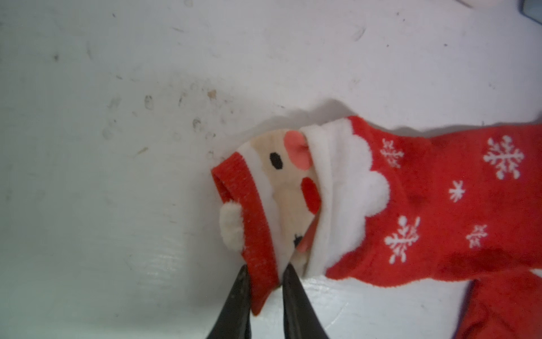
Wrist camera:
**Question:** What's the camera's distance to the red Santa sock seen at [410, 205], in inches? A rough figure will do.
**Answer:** I'd estimate 4 inches.

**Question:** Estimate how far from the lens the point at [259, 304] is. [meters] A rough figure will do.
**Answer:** The depth is 0.09 meters.

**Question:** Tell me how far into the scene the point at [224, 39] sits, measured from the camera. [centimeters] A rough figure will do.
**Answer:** 9 centimeters from the camera.

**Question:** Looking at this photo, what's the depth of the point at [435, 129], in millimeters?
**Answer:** Roughly 111 millimeters.

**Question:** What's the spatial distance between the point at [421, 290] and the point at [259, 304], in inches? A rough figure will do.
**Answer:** Roughly 4 inches in a straight line.

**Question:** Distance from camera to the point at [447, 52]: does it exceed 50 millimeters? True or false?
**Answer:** True.

